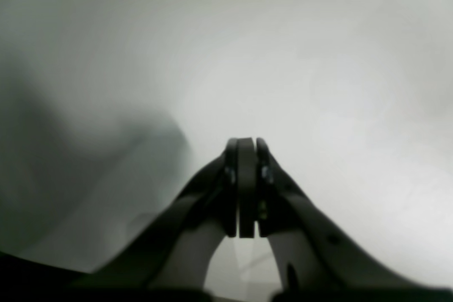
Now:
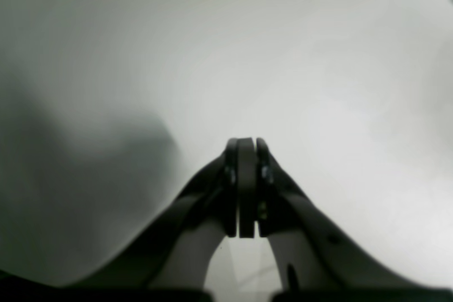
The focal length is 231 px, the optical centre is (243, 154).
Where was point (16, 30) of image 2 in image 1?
out of view
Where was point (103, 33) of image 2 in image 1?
out of view
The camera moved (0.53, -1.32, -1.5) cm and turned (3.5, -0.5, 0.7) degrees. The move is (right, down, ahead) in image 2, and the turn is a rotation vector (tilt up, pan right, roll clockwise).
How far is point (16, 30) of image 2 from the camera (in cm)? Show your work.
Match in image 1: out of view, so can't triangulate
Estimated depth ≈ 22.9 cm
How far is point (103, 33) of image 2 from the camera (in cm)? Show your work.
Match in image 1: out of view, so can't triangulate
Estimated depth ≈ 21.6 cm
